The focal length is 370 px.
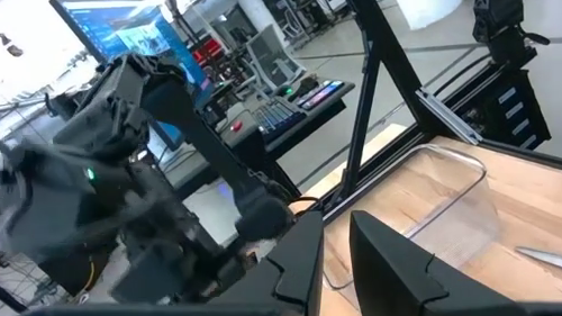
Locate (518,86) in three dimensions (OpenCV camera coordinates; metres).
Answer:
(0.498, -0.151, 0.728)

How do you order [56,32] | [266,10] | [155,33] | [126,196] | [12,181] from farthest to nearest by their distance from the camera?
[266,10] → [56,32] → [155,33] → [126,196] → [12,181]

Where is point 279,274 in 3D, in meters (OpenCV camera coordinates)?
(0.000, 0.021, 0.067)

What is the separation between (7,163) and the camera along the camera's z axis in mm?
255

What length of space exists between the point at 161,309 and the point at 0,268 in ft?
16.45

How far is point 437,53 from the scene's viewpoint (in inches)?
130.37

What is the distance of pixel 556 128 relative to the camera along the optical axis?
1.70 meters

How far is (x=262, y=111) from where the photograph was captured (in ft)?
4.71

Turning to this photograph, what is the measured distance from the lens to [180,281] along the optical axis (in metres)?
0.32

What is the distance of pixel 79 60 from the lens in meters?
4.18

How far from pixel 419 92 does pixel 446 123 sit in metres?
0.08

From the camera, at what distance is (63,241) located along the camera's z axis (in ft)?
0.83

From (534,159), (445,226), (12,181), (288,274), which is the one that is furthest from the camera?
(534,159)

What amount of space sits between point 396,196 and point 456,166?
117mm

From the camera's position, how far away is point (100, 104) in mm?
344

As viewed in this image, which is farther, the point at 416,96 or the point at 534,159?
the point at 416,96

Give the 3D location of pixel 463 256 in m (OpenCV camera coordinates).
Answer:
(0.235, 0.127, 0.451)

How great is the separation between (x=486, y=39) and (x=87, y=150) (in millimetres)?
767

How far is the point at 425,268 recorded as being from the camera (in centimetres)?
6.8

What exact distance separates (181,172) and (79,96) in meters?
0.37

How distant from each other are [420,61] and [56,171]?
3.62m

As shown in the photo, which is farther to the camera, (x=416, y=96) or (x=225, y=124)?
(x=225, y=124)

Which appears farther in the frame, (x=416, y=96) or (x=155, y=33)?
(x=155, y=33)
